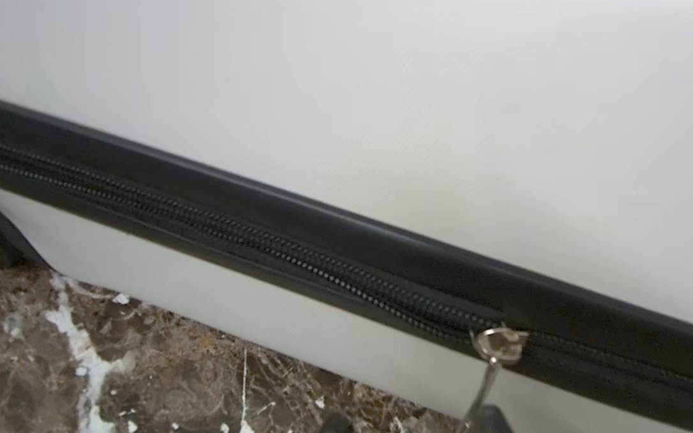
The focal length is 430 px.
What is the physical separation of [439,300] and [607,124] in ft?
0.20

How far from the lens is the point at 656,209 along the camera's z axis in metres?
0.07

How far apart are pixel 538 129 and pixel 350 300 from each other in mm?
73

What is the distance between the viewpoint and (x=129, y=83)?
109 mm

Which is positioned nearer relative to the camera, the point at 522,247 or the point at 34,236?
the point at 522,247

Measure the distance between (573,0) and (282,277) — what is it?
0.10 metres

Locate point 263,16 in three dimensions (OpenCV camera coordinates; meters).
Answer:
(-0.015, -0.036, 0.084)

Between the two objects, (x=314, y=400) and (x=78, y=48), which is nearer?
(x=78, y=48)

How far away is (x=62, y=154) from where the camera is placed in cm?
13.7

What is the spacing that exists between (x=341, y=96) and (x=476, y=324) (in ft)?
0.21

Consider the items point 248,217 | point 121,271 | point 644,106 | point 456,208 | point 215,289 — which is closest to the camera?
point 644,106

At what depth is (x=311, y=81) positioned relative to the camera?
0.289 ft

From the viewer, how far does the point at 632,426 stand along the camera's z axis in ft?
0.45

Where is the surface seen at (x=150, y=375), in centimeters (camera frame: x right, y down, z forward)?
(-9.4, 7.3, 23.6)

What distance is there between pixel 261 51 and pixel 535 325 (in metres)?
0.09

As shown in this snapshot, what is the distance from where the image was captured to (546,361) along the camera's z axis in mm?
113

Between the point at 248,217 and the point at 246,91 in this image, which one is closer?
the point at 246,91

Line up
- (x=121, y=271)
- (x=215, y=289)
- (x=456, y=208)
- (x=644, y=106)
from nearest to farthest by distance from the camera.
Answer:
(x=644, y=106)
(x=456, y=208)
(x=215, y=289)
(x=121, y=271)

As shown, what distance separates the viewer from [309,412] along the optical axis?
8.52 inches

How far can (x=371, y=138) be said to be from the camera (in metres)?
0.09

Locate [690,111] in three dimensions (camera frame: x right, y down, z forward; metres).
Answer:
(0.057, -0.016, 0.062)

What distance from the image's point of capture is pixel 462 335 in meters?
0.12

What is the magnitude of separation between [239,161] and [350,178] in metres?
0.03
